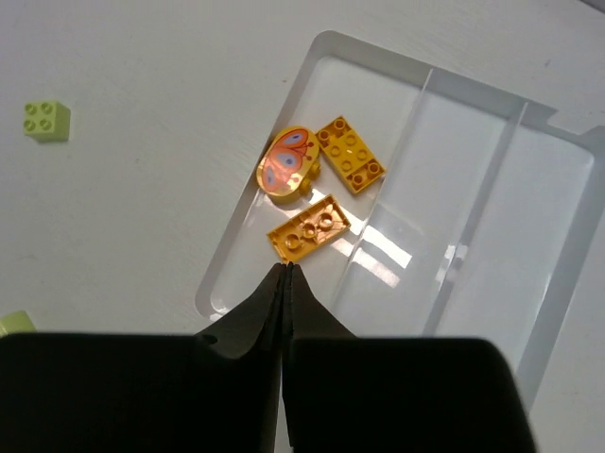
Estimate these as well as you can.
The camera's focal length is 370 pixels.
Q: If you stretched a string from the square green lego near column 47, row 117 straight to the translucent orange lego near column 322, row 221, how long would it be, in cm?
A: Close to 28 cm.
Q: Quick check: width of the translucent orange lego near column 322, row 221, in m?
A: Somewhere near 0.03 m.
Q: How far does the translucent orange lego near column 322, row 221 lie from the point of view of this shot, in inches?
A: Somewhere near 12 in.
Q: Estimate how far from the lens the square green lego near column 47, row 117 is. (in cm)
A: It's 34 cm away.
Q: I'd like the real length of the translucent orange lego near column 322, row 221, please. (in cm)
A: It's 6 cm long.
